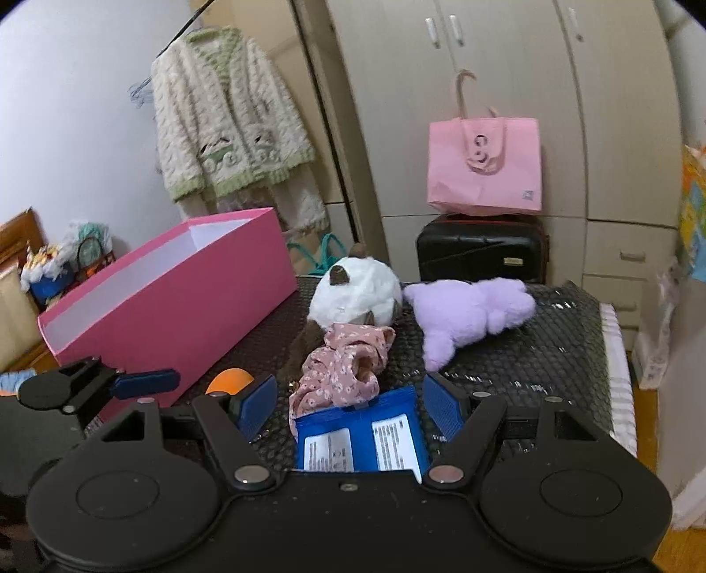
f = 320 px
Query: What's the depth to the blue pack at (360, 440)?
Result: Roughly 18.6 cm
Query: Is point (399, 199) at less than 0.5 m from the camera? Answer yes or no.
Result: No
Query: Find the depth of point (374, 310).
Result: Roughly 26.7 cm
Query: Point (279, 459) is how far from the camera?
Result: Roughly 20.6 cm
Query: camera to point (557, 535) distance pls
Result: Roughly 3.4 cm
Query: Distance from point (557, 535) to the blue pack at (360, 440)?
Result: Roughly 16.0 cm
